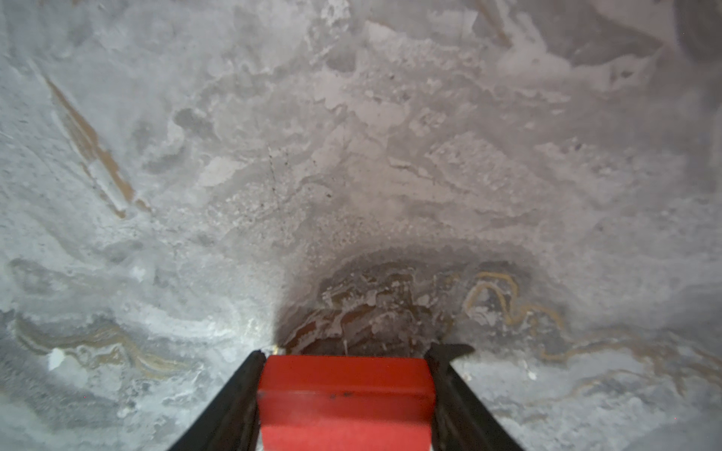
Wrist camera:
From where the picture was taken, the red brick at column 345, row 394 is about 82 mm away.
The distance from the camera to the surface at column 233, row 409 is 69 mm.
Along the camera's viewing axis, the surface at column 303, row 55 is 84 mm out.
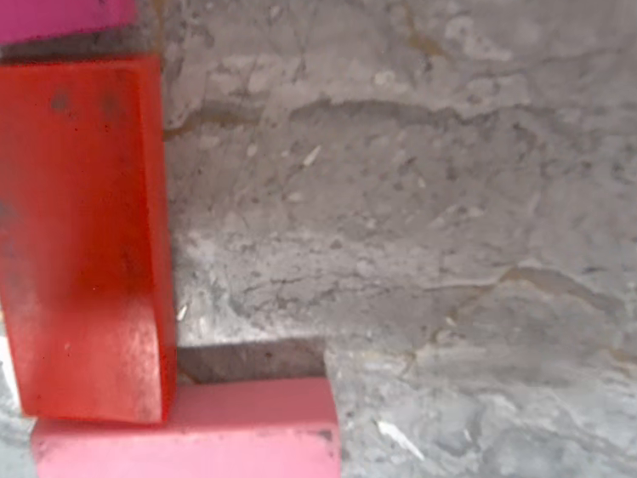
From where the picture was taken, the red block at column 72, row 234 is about 87 mm away.
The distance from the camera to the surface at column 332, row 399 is 111 mm.
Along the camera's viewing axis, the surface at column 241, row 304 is 111 mm out.
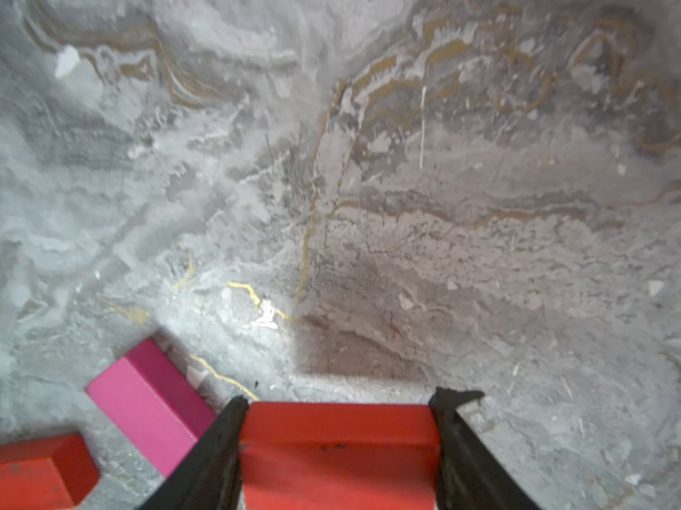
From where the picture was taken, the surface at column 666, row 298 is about 111 mm away.
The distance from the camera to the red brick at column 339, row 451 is 81 mm.
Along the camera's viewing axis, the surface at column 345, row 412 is 89 mm out.
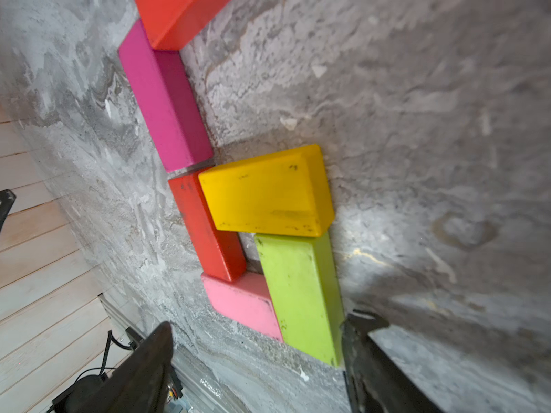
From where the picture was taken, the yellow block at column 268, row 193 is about 90 mm away.
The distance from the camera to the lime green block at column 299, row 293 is 104 mm.
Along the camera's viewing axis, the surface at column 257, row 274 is 137 mm out.
